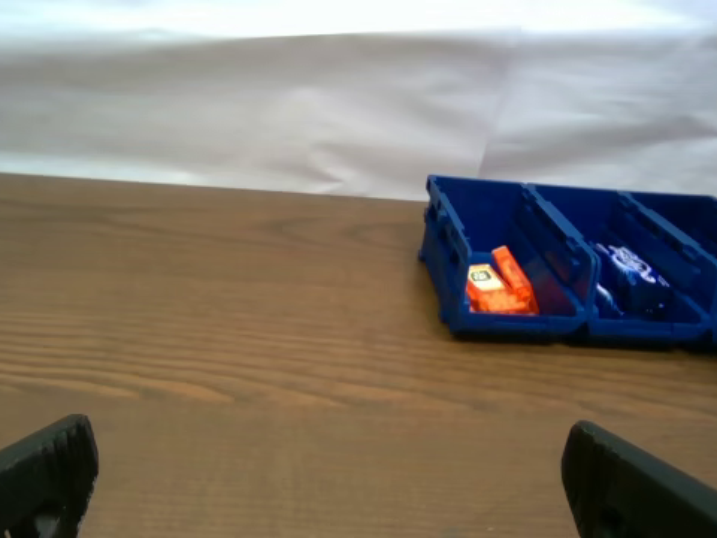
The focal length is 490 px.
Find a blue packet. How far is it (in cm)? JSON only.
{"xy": [634, 283], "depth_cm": 40.0}
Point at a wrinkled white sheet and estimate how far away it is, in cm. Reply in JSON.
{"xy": [345, 96], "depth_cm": 55.7}
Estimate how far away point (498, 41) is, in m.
0.521
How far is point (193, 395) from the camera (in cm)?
32.5
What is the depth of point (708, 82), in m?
0.547
